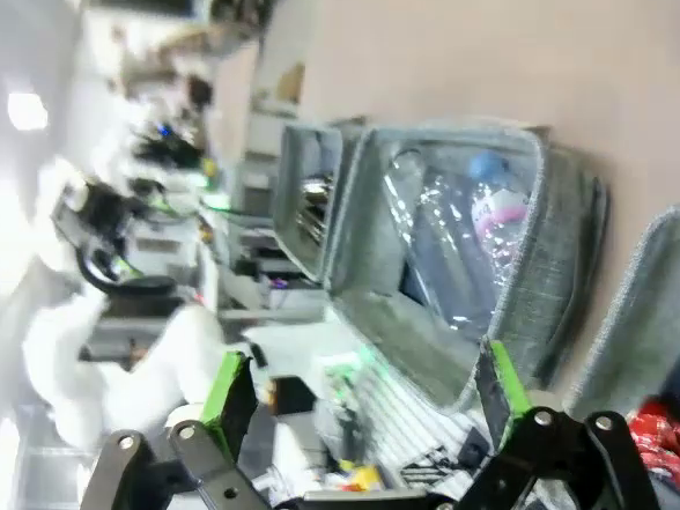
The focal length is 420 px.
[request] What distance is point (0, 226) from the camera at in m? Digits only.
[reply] 2.79
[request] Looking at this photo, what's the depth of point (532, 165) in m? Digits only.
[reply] 0.35
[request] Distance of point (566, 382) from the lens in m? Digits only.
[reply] 0.32
